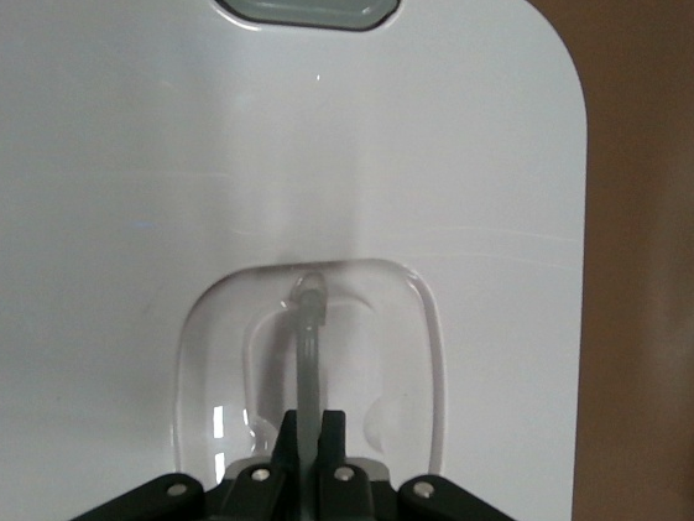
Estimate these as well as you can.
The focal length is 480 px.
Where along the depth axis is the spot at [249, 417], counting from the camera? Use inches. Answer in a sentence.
Looking through the camera, the spot at [249, 417] is about 6.2 inches away.

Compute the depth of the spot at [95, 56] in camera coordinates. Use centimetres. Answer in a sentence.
The spot at [95, 56] is at a depth of 14.1 centimetres.

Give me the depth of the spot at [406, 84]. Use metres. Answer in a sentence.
In camera coordinates, the spot at [406, 84] has a depth of 0.157 metres.

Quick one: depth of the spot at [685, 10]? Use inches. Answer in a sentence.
The spot at [685, 10] lies at roughly 15.7 inches from the camera.

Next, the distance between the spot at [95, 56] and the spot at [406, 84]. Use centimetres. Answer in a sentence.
The actual distance between the spot at [95, 56] and the spot at [406, 84] is close to 9.5 centimetres.

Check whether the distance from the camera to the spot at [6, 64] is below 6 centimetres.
no

